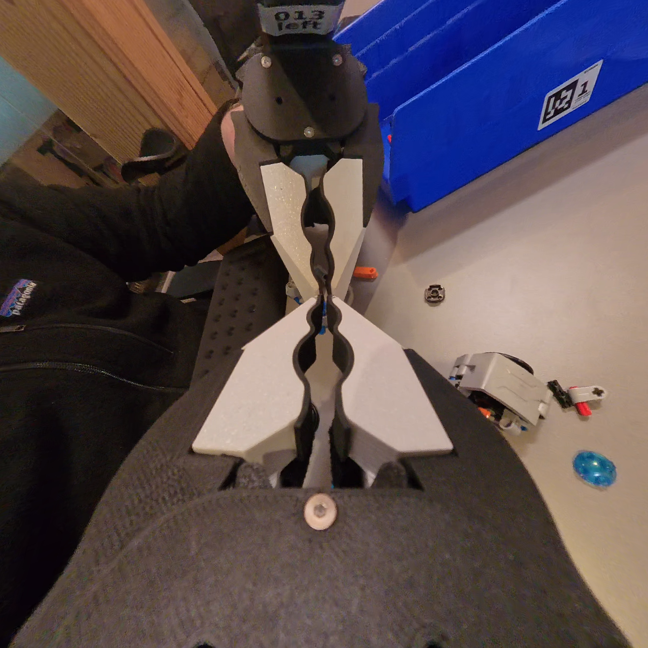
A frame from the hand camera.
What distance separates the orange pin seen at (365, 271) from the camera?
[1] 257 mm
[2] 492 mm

[1]

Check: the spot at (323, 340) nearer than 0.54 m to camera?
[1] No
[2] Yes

[2]

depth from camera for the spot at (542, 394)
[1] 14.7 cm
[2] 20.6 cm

[1]

